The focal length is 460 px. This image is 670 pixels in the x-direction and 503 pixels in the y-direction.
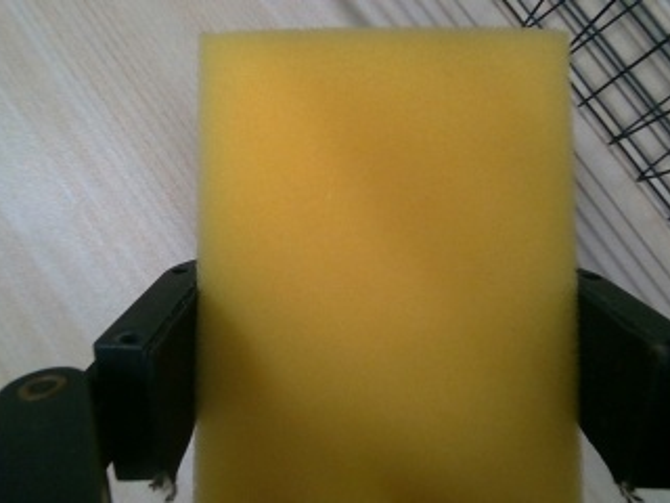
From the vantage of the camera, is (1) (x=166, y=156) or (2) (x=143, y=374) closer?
(2) (x=143, y=374)

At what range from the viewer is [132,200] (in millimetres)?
124

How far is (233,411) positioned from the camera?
0.258 feet

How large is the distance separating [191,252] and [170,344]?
5.6 centimetres

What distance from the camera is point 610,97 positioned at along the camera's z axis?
0.412ft

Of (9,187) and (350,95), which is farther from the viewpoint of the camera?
(9,187)

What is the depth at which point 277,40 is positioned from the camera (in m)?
0.07

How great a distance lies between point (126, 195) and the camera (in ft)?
0.41

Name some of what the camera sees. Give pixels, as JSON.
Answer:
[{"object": "sponge", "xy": [388, 273]}]

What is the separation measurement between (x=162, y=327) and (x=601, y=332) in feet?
0.23

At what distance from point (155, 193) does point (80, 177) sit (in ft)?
0.07

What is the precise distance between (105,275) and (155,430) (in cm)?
7.0

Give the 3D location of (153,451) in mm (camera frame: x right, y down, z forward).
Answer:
(-27, 30, 67)

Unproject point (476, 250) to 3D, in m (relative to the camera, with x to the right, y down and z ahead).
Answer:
(0.024, 0.000, 0.078)

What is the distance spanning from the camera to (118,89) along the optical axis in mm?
127

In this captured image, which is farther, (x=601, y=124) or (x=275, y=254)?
(x=601, y=124)

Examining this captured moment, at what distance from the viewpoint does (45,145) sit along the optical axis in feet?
0.41

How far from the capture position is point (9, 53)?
128 mm
